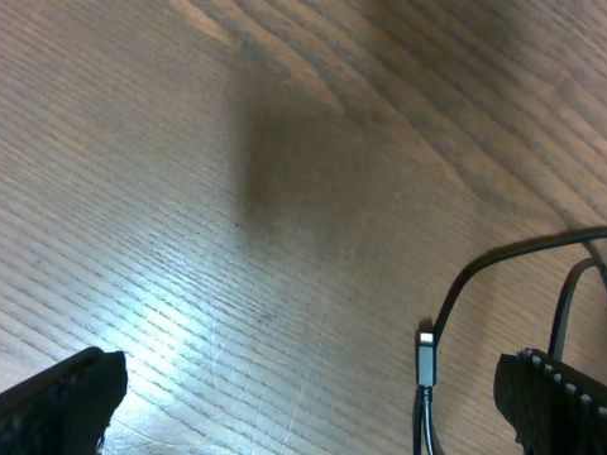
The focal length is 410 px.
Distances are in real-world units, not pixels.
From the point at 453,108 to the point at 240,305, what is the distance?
148mm

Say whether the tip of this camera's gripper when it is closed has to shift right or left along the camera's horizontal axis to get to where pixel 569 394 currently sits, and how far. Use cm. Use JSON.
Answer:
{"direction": "right", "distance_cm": 4.8}

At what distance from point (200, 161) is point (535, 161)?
6.85 inches

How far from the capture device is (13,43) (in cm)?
19.1

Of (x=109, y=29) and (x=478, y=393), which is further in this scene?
(x=478, y=393)

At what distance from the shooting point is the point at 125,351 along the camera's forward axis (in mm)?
206

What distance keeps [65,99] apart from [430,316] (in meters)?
0.211

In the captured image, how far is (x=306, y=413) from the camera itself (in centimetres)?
21.6

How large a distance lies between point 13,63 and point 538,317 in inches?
11.55

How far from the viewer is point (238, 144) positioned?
0.664ft

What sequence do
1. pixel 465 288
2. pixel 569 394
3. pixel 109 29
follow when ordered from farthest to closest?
pixel 465 288 → pixel 109 29 → pixel 569 394

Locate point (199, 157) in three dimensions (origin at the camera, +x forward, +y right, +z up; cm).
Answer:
(20.1, -5.1, 3.4)

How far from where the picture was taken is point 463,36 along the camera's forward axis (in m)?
0.205

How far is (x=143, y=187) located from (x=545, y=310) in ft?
0.728

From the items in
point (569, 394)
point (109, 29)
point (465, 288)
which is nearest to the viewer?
point (569, 394)

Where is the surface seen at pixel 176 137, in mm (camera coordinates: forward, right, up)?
(200, -61, 44)

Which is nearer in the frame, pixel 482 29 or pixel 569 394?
pixel 569 394

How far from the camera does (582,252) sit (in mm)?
220

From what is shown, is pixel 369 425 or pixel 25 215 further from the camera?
pixel 369 425

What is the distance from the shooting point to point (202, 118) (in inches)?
7.88

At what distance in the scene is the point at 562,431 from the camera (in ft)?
0.255

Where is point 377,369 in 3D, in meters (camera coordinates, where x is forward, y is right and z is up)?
(0.217, 0.039, -0.076)

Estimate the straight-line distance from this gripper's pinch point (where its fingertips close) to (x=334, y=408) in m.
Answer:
0.138

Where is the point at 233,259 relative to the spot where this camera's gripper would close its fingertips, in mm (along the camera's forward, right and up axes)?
(112, -37, 18)

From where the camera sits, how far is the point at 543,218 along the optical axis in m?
0.217

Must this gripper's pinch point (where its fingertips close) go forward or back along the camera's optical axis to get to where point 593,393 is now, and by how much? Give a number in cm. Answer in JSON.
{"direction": "back", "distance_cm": 2.5}
